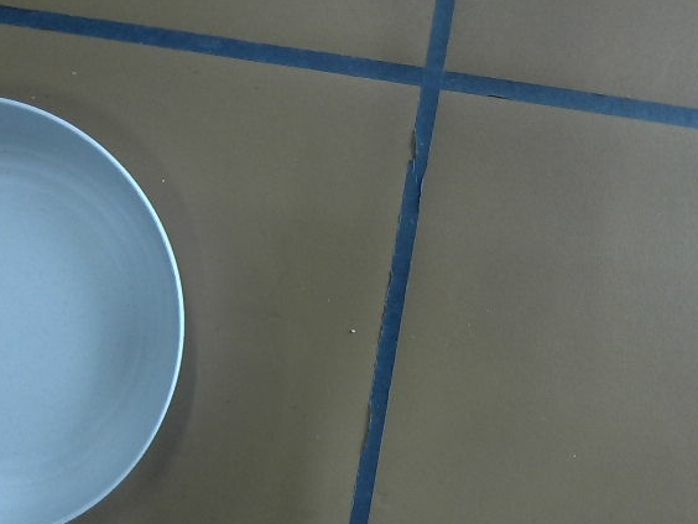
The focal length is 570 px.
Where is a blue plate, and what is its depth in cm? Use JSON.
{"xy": [77, 302], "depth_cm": 30.7}
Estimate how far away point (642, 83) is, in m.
0.304
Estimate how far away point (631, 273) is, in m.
0.307
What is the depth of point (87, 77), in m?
0.310
